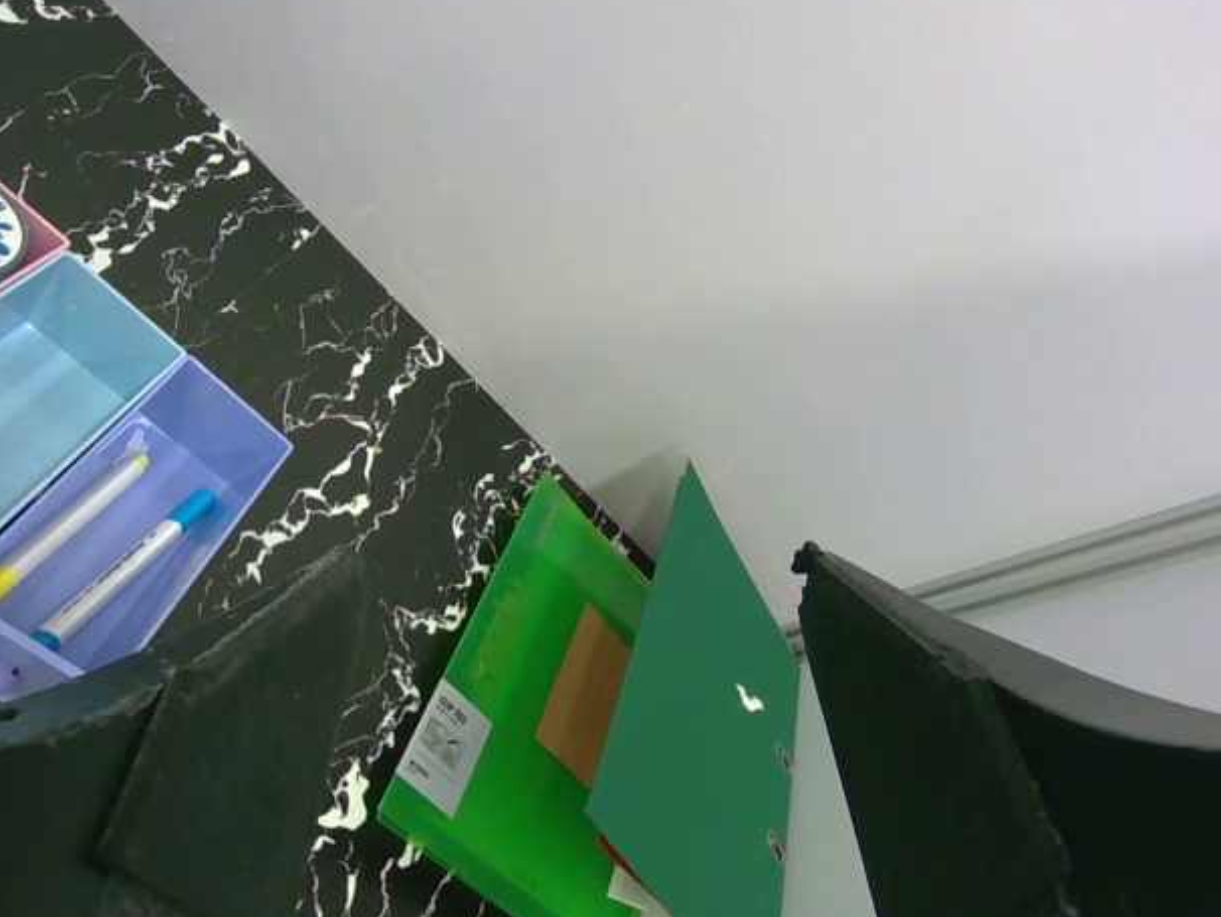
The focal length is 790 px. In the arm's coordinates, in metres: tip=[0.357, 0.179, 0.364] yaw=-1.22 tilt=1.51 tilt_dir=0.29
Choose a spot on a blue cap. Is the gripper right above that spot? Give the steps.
Blue cap: at (198, 506)
Where the gripper would land: (34, 828)
Gap right in the image ≈ 0.021 m
Gap up in the image ≈ 0.173 m
Image right, in the arm's axes = (cos(yaw), sin(yaw)) = (cos(-1.22), sin(-1.22)) = (0.344, -0.939)
Image up, in the arm's axes = (-sin(yaw), cos(yaw)) = (0.939, 0.344)
Move = gap right * image right + gap up * image up = 0.021 * (0.344, -0.939) + 0.173 * (0.939, 0.344) = (0.170, 0.040) m
Goal = tip + move = (0.357, 0.179) + (0.170, 0.040) = (0.527, 0.219) m
Length of the move = sqrt(0.170^2 + 0.040^2) = 0.175 m
Lined up (within 0.02 m)? 0.175 >= 0.02, so no
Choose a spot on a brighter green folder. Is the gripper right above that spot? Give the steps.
Brighter green folder: at (506, 825)
Where the gripper would land: (34, 828)
Gap right in the image ≈ 0.273 m
Gap up in the image ≈ 0.037 m
Image right, in the arm's axes = (cos(yaw), sin(yaw)) = (cos(-1.22), sin(-1.22)) = (0.344, -0.939)
Image up, in the arm's axes = (-sin(yaw), cos(yaw)) = (0.939, 0.344)
Move = gap right * image right + gap up * image up = 0.273 * (0.344, -0.939) + 0.037 * (0.939, 0.344) = (0.129, -0.244) m
Goal = tip + move = (0.357, 0.179) + (0.129, -0.244) = (0.486, -0.065) m
Length of the move = sqrt(0.129^2 + (-0.244)^2) = 0.276 m
Lined up (within 0.02 m)? 0.276 >= 0.02, so no
